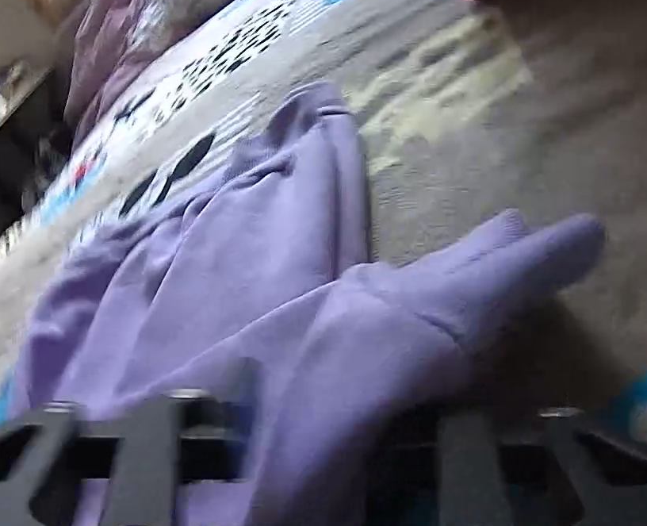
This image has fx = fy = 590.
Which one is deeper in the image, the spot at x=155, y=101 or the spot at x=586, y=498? spot at x=155, y=101
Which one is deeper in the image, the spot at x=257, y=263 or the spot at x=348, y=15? spot at x=348, y=15
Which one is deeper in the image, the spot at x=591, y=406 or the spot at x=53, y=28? spot at x=53, y=28
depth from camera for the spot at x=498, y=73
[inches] 11.7
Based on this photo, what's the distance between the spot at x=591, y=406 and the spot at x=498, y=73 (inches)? 8.2
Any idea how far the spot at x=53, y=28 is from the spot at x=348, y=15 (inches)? 64.7
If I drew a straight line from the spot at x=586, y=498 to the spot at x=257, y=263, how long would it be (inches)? 8.3
